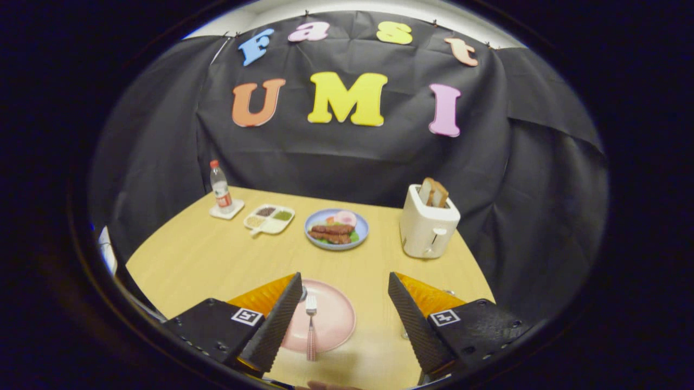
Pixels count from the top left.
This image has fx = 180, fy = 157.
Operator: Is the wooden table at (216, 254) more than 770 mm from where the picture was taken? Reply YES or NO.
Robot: NO
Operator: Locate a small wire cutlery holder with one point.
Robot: No small wire cutlery holder visible
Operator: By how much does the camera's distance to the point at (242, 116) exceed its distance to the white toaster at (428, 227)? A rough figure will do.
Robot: About 264 mm
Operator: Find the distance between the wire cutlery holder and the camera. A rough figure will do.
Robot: Not in the image
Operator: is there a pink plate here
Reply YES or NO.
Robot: YES
